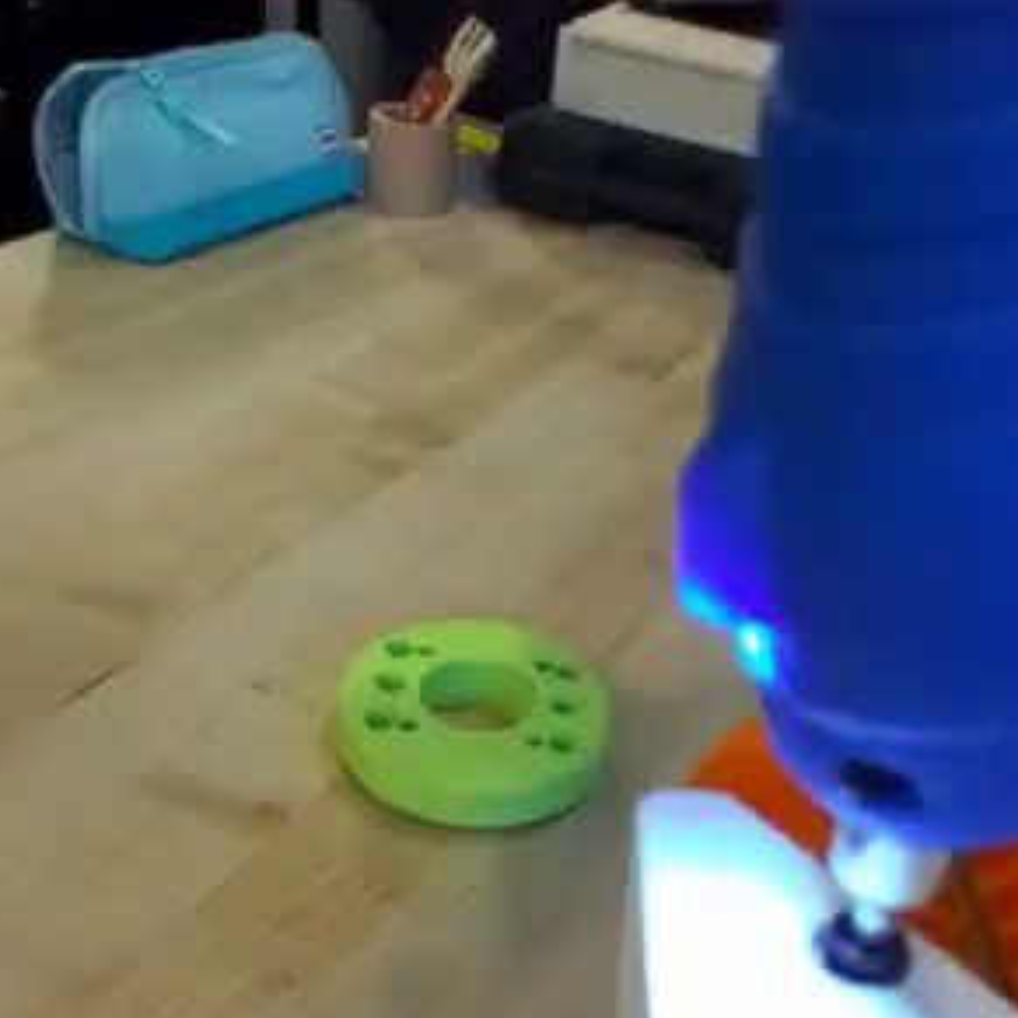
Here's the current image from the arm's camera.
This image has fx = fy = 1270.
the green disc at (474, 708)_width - 9cm
